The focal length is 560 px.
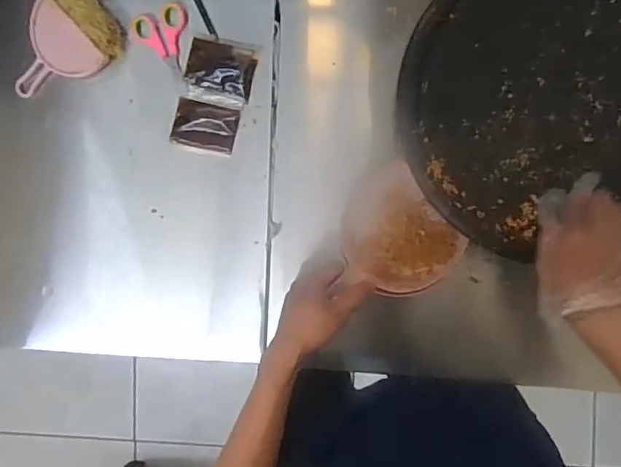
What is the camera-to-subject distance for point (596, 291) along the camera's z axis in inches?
19.34

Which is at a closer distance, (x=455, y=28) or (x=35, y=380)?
(x=455, y=28)

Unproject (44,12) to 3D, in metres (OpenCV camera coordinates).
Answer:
(-0.334, -0.278, 0.701)

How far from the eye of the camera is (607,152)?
1.982 ft

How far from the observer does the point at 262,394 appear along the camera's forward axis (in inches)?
20.45

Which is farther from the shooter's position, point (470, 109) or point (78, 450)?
point (78, 450)

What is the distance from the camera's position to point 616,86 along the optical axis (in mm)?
604

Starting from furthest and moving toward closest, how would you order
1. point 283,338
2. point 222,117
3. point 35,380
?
point 35,380 → point 222,117 → point 283,338

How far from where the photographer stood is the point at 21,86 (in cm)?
72.5

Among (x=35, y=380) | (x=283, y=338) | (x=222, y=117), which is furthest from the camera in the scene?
(x=35, y=380)

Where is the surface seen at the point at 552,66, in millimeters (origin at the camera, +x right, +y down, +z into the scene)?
(265, -182, 609)

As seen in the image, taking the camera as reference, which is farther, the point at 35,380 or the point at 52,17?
the point at 35,380

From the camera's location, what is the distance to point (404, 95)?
2.010ft

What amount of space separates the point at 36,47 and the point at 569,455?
1487 millimetres

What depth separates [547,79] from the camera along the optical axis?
610mm

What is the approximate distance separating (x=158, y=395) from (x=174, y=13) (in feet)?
4.003

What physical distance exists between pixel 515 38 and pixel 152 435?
4.734ft

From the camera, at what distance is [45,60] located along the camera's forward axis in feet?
2.315

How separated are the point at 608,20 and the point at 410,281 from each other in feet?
1.161

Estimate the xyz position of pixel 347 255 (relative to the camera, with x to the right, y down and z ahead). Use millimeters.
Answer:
(43, 26, 645)

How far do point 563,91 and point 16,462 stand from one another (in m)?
1.899

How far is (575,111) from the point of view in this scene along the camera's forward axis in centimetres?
60.7

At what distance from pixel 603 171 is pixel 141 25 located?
57.7 cm
